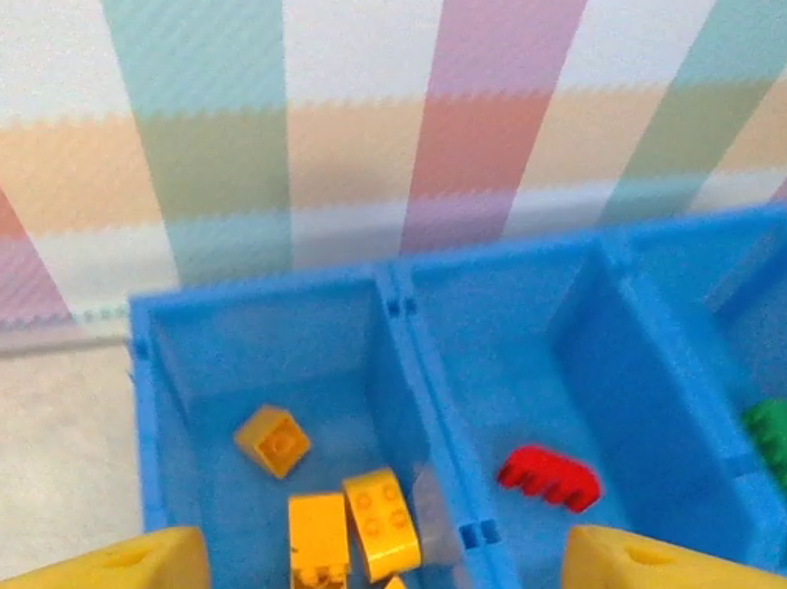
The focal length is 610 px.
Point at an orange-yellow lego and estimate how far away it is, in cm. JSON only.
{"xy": [385, 530], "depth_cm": 35.5}
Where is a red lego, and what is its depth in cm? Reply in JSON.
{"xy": [540, 471], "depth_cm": 39.2}
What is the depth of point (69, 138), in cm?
34.9
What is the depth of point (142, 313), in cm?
33.9
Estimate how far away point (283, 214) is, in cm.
43.8
